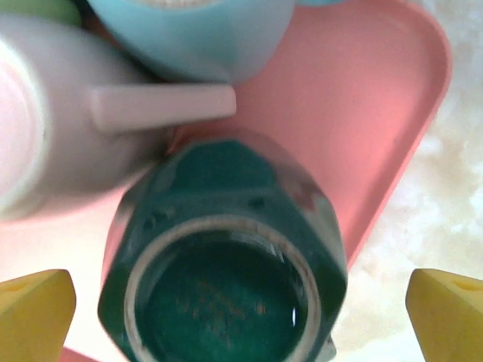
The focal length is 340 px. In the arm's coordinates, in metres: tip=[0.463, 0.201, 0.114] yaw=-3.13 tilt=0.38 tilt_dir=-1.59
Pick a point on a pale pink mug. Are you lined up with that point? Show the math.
Pale pink mug: at (41, 128)
Spot straight below the gripper: (241, 286)
Error right in the picture ≈ -0.050 m
Error up in the picture ≈ 0.044 m
Picture right, in the arm's axes = (cos(yaw), sin(yaw)) = (cos(-3.13), sin(-3.13)) = (-1.000, -0.012)
Picture up, in the arm's axes = (-sin(yaw), cos(yaw)) = (0.012, -1.000)
Move = error right * picture right + error up * picture up = -0.050 * (-1.000, -0.012) + 0.044 * (0.012, -1.000) = (0.051, -0.043) m
Goal = tip + move = (0.463, 0.201) + (0.051, -0.043) = (0.514, 0.158) m
Distance to move = sqrt(0.051^2 + (-0.043)^2) = 0.067 m
Lined up (within 0.02 m)? 0.067 >= 0.02, so no
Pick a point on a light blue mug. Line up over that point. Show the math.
Light blue mug: at (196, 24)
Spot straight below the gripper: (241, 286)
Error right in the picture ≈ -0.011 m
Error up in the picture ≈ 0.070 m
Picture right, in the arm's axes = (cos(yaw), sin(yaw)) = (cos(-3.13), sin(-3.13)) = (-1.000, -0.012)
Picture up, in the arm's axes = (-sin(yaw), cos(yaw)) = (0.012, -1.000)
Move = error right * picture right + error up * picture up = -0.011 * (-1.000, -0.012) + 0.070 * (0.012, -1.000) = (0.012, -0.070) m
Goal = tip + move = (0.463, 0.201) + (0.012, -0.070) = (0.475, 0.131) m
Distance to move = sqrt(0.012^2 + (-0.070)^2) = 0.071 m
Lined up before the move (within 0.02 m)? 0.071 >= 0.02, so no
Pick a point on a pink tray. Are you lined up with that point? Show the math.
Pink tray: at (377, 112)
Spot straight below the gripper: (241, 286)
Error right in the picture ≈ 0.078 m
Error up in the picture ≈ 0.054 m
Picture right, in the arm's axes = (cos(yaw), sin(yaw)) = (cos(-3.13), sin(-3.13)) = (-1.000, -0.012)
Picture up, in the arm's axes = (-sin(yaw), cos(yaw)) = (0.012, -1.000)
Move = error right * picture right + error up * picture up = 0.078 * (-1.000, -0.012) + 0.054 * (0.012, -1.000) = (-0.077, -0.055) m
Goal = tip + move = (0.463, 0.201) + (-0.077, -0.055) = (0.386, 0.146) m
Distance to move = sqrt((-0.077)^2 + (-0.055)^2) = 0.095 m
Lined up (within 0.02 m)? 0.095 >= 0.02, so no
